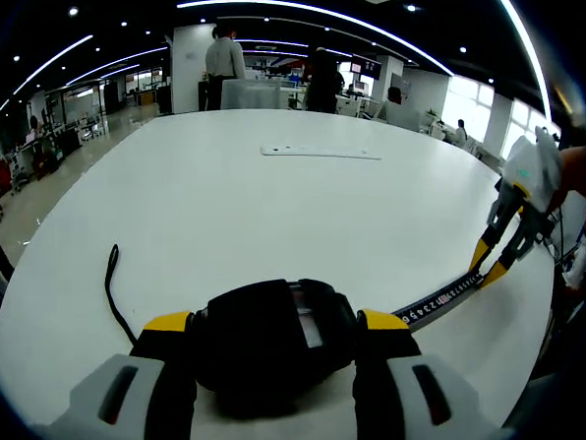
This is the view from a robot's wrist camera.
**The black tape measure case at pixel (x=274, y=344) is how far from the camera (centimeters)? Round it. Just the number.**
6

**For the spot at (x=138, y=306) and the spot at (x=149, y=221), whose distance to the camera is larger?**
spot at (x=149, y=221)

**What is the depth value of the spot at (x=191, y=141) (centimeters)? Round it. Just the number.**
45

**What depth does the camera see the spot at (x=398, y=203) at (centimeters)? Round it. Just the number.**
31

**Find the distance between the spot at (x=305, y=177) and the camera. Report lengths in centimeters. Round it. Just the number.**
33

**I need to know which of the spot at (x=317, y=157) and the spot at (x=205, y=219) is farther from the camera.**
spot at (x=317, y=157)

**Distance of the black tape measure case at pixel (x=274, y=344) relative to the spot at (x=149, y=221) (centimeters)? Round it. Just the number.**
23

